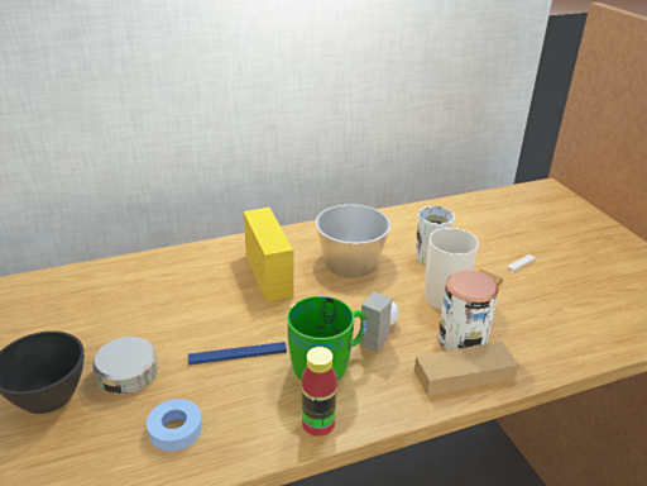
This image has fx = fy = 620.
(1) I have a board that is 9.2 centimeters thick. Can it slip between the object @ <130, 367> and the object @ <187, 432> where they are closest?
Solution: No
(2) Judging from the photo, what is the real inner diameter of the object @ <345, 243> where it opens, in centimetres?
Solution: 12.3 centimeters
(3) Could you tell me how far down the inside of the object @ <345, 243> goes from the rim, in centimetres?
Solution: 7.7 centimeters
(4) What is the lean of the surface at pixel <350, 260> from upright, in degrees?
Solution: 13°
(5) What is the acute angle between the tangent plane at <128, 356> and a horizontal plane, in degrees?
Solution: 0°
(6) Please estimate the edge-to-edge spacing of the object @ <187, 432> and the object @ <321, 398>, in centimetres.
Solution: 12.8 centimeters
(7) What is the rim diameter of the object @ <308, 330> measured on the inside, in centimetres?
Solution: 8.7 centimeters
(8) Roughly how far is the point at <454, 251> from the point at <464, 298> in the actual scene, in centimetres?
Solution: 17.7 centimeters
